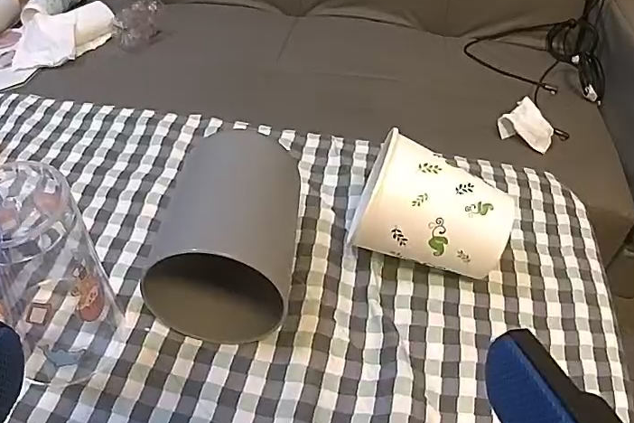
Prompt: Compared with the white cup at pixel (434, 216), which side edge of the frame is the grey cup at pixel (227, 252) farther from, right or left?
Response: right

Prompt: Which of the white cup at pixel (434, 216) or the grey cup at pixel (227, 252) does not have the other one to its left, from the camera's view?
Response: the grey cup

